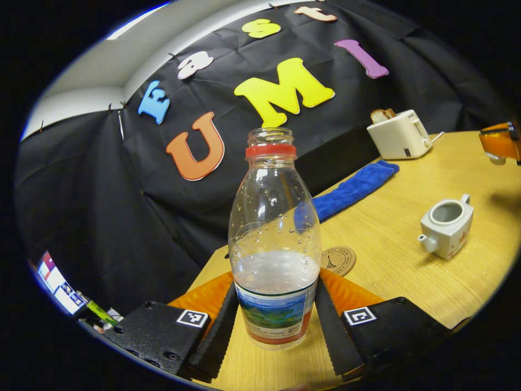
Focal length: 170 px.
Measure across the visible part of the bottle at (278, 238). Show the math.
Actual size ≈ 5.3 cm
Edge pixels: (228, 238), (319, 238)
Size in the image = 319 - 228 = 91 px
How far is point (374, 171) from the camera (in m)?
0.431
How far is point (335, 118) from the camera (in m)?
0.559
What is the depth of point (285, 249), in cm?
8.7
